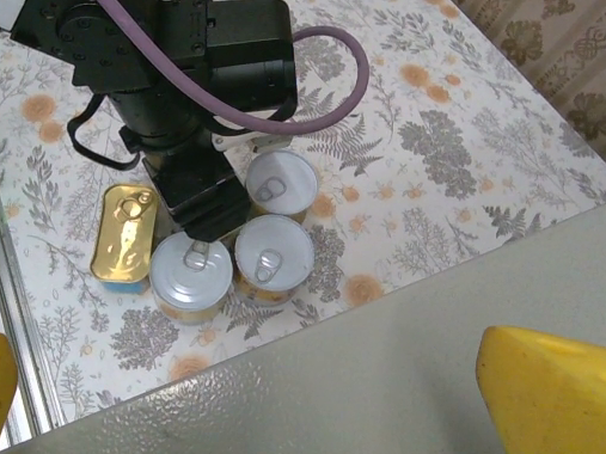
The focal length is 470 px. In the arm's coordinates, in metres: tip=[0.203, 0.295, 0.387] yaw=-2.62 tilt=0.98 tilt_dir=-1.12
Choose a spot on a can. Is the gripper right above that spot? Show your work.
Can: at (274, 246)
Spot straight below the gripper: (236, 370)
Offset right in the image ≈ 0.063 m
Offset up in the image ≈ 0.150 m
Image right, in the arm's axes = (cos(yaw), sin(yaw)) = (cos(-2.62), sin(-2.62)) = (-0.867, -0.498)
Image up, in the arm's axes = (-sin(yaw), cos(yaw)) = (0.498, -0.867)
Move = offset right × image right + offset up × image up = 0.063 × (-0.867, -0.498) + 0.150 × (0.498, -0.867) = (0.020, -0.161) m
Target = tip + move = (0.203, 0.295) + (0.020, -0.161) = (0.223, 0.134) m
Length of the move = √(0.020² + (-0.161)²) = 0.162 m
Lined up (within 0.02 m)? 0.162 ≥ 0.02, so no
